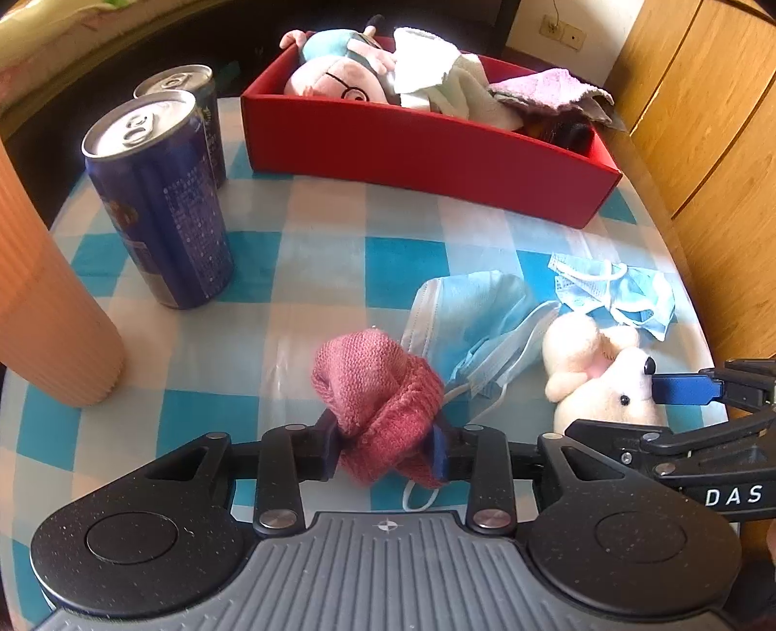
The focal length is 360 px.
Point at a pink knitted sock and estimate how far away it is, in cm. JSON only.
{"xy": [381, 396], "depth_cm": 12.1}
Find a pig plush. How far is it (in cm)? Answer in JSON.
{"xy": [335, 80], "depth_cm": 21.6}
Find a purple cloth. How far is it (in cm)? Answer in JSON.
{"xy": [548, 92], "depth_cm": 24.6}
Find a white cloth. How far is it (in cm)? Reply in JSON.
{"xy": [437, 63], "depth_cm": 19.6}
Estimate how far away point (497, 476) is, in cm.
7.4
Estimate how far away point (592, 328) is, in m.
0.164
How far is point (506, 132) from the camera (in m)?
0.208
